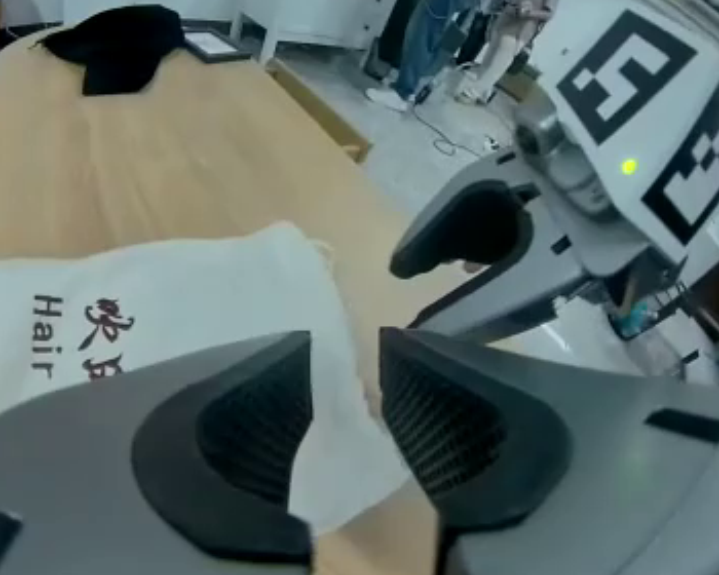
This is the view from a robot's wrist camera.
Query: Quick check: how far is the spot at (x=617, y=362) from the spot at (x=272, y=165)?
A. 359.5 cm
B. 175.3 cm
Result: B
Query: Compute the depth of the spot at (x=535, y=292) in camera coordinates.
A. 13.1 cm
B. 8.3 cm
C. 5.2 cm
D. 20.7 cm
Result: A
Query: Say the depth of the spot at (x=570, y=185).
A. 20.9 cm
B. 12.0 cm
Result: B
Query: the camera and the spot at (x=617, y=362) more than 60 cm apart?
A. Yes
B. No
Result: A
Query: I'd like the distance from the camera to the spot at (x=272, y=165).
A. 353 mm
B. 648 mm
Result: A
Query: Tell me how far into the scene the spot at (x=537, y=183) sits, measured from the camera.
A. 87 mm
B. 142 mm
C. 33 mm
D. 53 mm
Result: B
